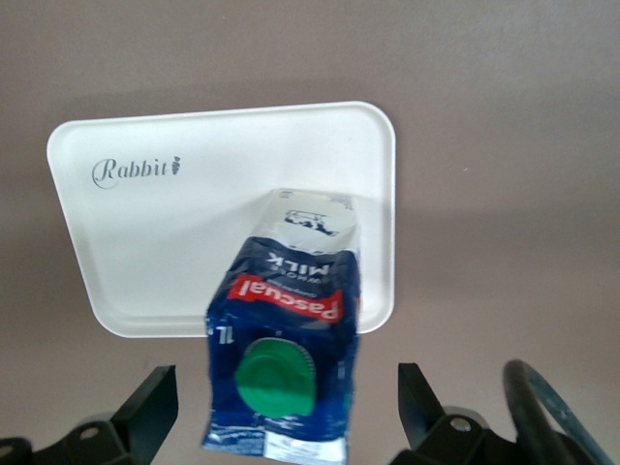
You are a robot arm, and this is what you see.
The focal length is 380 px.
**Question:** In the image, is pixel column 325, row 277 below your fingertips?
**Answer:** no

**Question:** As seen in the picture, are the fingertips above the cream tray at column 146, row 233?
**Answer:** no

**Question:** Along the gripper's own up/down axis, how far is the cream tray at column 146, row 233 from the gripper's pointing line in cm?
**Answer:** 3.8 up

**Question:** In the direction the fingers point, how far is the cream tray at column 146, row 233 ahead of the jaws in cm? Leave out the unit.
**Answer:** 19.6

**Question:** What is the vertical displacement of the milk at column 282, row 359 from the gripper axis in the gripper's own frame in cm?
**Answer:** 0.8 up

